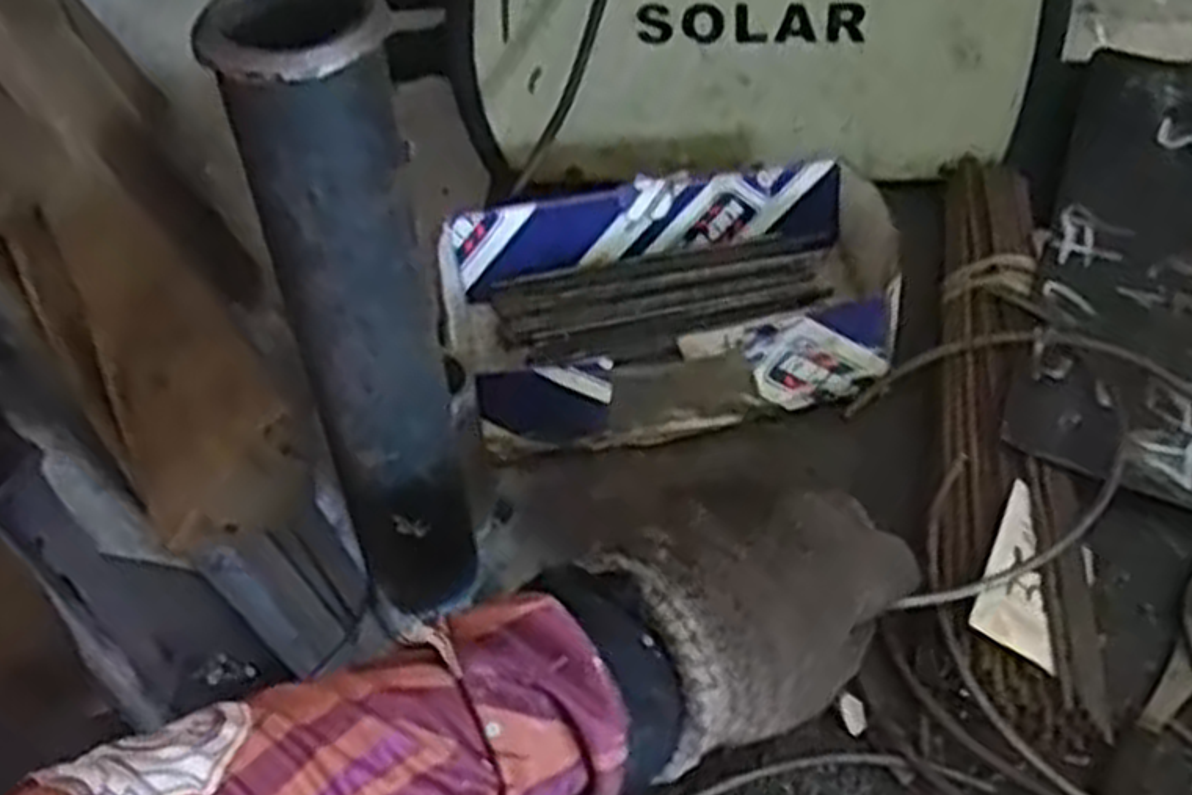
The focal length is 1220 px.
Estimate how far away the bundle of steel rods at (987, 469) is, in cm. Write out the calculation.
Opposite edges: (953, 168), (1045, 751)
Actual size: about 29.5 cm
Size in the image = sqrt((1045 - 953)^2 + (751 - 168)^2) = 590 px
Depth = focal length * actual size / size in the image = 1220 * 29.5 / 590 = 61.0 cm
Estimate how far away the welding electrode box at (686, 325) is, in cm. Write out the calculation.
Opposite edges: (449, 351), (898, 260)
Actual size: about 24.8 cm
Size in the image = sqrt((898 - 449)^2 + (351 - 260)^2) = 458 px
Depth = focal length * actual size / size in the image = 1220 * 24.8 / 458 = 66.1 cm
